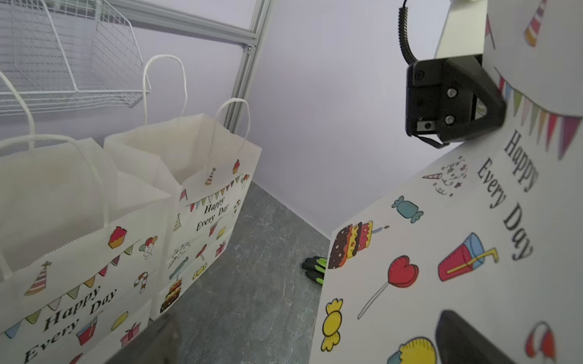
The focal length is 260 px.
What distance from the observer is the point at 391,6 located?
624mm

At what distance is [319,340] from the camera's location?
181mm

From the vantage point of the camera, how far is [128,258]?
318 mm

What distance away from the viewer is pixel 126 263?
0.318 metres

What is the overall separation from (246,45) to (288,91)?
18.5 cm

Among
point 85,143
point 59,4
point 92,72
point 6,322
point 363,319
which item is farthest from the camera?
point 92,72

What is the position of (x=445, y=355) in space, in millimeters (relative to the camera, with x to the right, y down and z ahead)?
(50, 53, 84)

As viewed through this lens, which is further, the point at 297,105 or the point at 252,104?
the point at 252,104

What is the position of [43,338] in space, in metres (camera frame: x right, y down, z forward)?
(-0.231, 0.137, 0.260)

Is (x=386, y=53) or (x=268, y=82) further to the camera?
(x=268, y=82)

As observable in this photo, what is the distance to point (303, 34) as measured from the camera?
746 millimetres

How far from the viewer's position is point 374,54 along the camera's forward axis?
66.6cm

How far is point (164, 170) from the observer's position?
366 mm

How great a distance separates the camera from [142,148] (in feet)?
1.377

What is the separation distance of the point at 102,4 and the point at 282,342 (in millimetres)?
654

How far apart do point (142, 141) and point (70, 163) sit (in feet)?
0.313

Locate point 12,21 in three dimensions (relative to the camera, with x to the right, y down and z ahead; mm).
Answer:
(-400, -216, 393)

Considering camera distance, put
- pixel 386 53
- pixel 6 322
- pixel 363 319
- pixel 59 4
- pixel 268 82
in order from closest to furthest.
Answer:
pixel 363 319 → pixel 6 322 → pixel 59 4 → pixel 386 53 → pixel 268 82

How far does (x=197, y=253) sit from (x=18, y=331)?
0.266 metres

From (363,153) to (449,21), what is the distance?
21.13 inches

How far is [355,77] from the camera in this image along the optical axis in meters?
0.702

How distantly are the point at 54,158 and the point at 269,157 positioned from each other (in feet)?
1.982

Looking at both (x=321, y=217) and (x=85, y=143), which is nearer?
(x=85, y=143)
